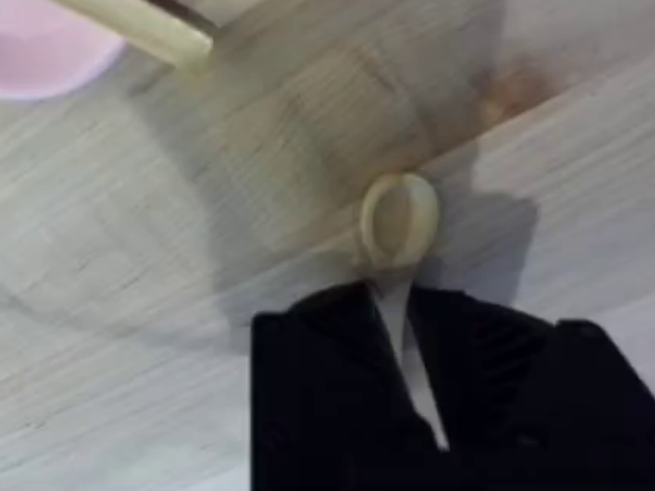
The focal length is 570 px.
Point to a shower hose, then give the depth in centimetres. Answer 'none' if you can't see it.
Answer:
none
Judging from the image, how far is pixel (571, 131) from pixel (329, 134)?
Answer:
Looks like 7.7 centimeters.
